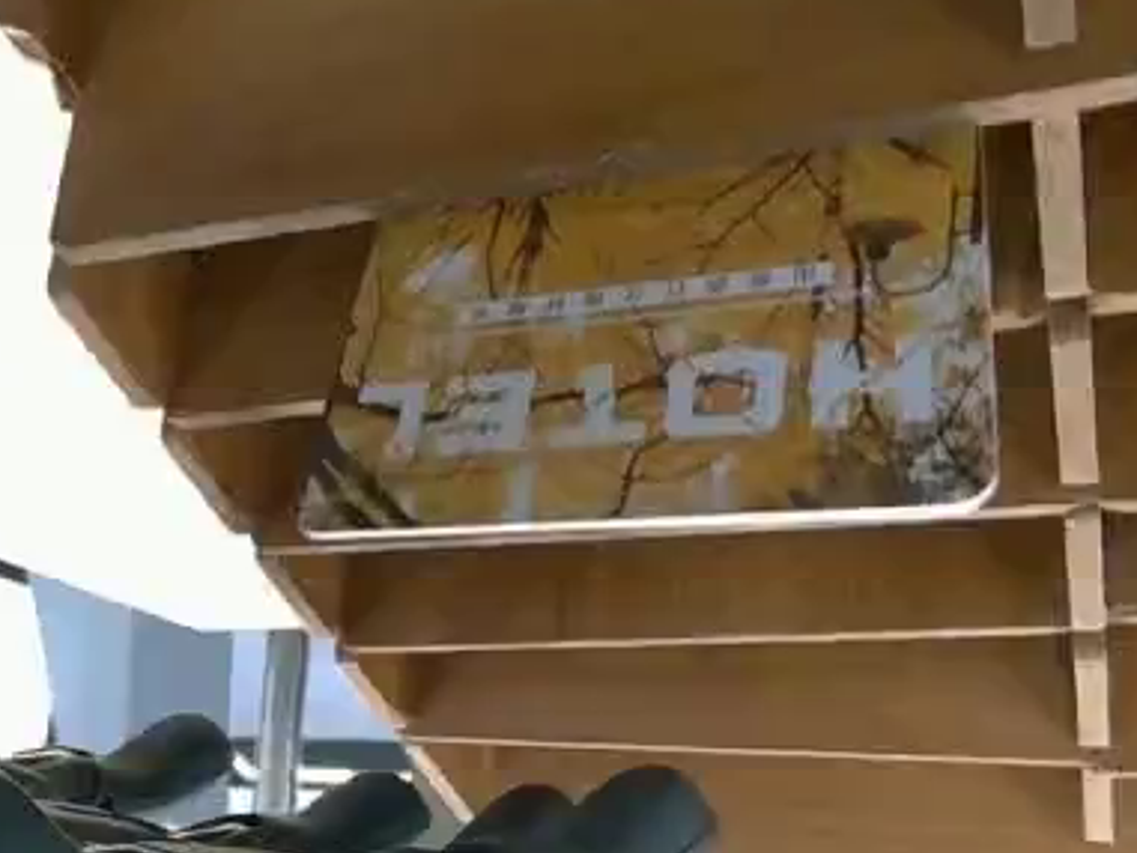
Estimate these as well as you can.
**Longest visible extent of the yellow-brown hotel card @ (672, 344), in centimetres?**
5 cm.

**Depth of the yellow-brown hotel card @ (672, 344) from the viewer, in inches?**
4 in.

